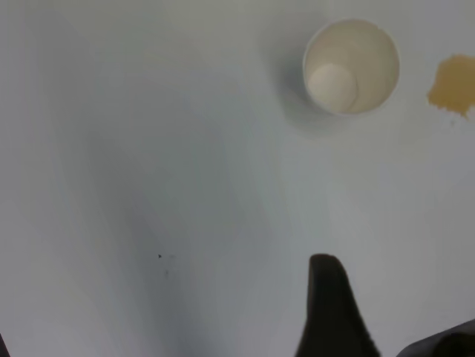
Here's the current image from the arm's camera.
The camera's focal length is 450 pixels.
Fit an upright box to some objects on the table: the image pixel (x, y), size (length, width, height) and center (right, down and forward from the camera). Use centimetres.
- white cup: [350, 67], [8.6, 8.2, 9.1], [11.6, -11.5, 49.4] cm

